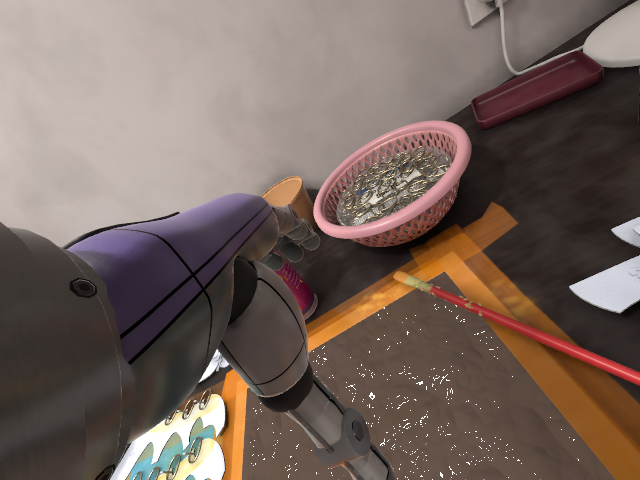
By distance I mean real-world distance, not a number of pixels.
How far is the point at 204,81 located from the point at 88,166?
29.2 centimetres

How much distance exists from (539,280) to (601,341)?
69 millimetres

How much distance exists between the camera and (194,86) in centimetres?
52.2

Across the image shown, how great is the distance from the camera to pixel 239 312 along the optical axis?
8.6cm

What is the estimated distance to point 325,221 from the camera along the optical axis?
414mm

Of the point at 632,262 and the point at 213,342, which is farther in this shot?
the point at 632,262

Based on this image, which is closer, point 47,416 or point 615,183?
point 47,416

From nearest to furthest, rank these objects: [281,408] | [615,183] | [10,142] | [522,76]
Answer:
[281,408] → [615,183] → [522,76] → [10,142]

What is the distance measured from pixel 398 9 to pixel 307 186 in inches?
13.91

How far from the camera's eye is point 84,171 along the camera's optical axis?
582 millimetres

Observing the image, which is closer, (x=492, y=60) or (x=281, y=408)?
(x=281, y=408)

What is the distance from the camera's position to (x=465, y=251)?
1.164 ft

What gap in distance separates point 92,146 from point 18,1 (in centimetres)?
21.5

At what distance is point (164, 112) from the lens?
54.0 cm

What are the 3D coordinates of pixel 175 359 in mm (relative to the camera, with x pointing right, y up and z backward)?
(-30, -25, -60)

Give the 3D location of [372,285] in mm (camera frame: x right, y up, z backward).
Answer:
(72, -63, -403)

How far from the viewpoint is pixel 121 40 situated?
1.555 ft

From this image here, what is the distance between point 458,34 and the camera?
52.5cm

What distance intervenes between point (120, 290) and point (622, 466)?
0.29 meters

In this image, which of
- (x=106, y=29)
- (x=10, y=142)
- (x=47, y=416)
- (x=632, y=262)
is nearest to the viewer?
(x=47, y=416)

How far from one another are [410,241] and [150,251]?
39.1cm

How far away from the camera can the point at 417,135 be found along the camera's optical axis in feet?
1.51

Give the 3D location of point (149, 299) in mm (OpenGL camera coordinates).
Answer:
(-34, -12, -58)
